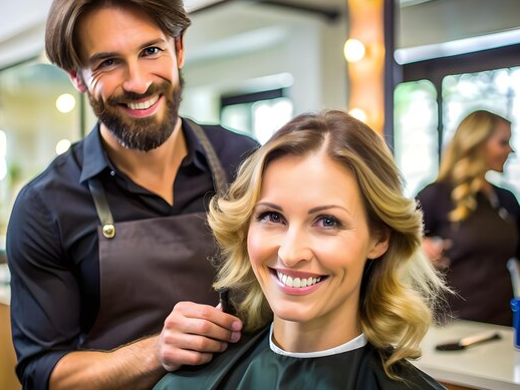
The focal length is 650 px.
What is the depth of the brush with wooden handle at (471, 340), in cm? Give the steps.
Edges: (436, 350), (500, 334)
Physical size: about 20.6 cm
Size in the image = sqrt((500 - 436)^2 + (350 - 334)^2) = 66 px
Depth = focal length * physical size / size in the image = 650 * 20.6 / 66 = 202.9 cm
